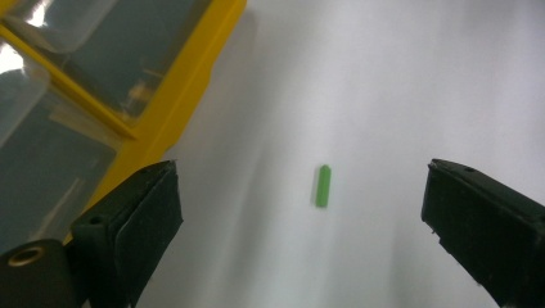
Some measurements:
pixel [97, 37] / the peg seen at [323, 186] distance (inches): 5
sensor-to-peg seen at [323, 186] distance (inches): 7
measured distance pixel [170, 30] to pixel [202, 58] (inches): 1
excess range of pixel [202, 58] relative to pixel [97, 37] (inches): 2
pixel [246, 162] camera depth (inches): 7
